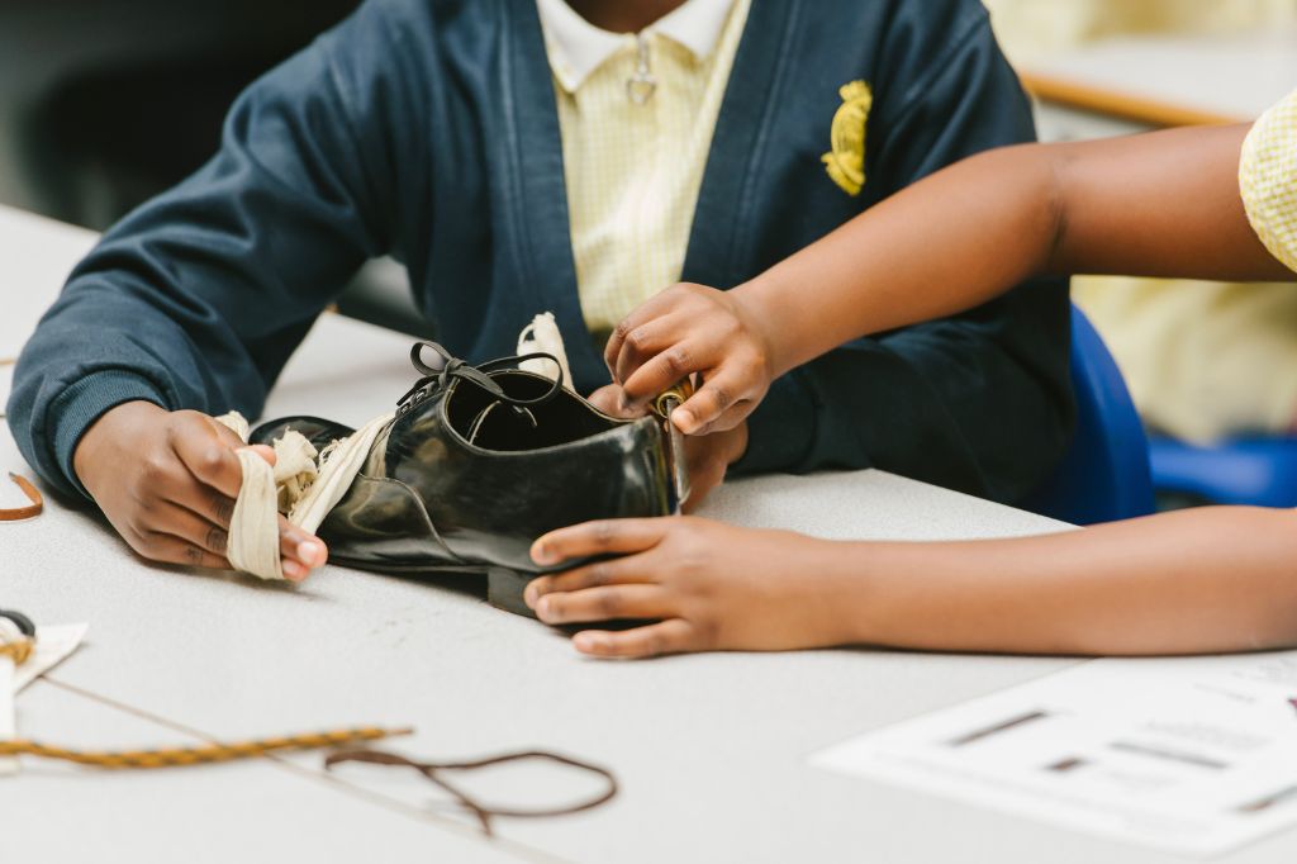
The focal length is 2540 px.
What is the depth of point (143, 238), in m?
1.724
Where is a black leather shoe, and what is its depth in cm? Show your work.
Pixel: (484, 475)
Edge pixels: (255, 440), (663, 451)
Span in the image = √((663 - 255)² + (451 - 440)²) = 408 px
Physical span ≈ 23.1 cm
Distance = focal length · physical span / span in the image = 2540 · 23.1 / 408 = 143.8 cm
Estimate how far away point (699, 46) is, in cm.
175.2
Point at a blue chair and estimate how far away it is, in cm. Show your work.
Pixel: (1097, 444)
Edge pixels: (1074, 307), (1097, 522)
Span in the image = √((1097 - 1074)² + (522 - 307)²) = 216 px
Physical span ≈ 15.4 cm
Distance = focal length · physical span / span in the image = 2540 · 15.4 / 216 = 181.1 cm
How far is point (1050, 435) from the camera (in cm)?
178.1
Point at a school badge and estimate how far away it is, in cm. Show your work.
Pixel: (850, 138)
Edge pixels: (844, 191), (856, 81)
Span in the image = √((856 - 844)² + (191 - 81)²) = 111 px
Physical span ≈ 7.7 cm
Distance = focal length · physical span / span in the image = 2540 · 7.7 / 111 = 176.2 cm
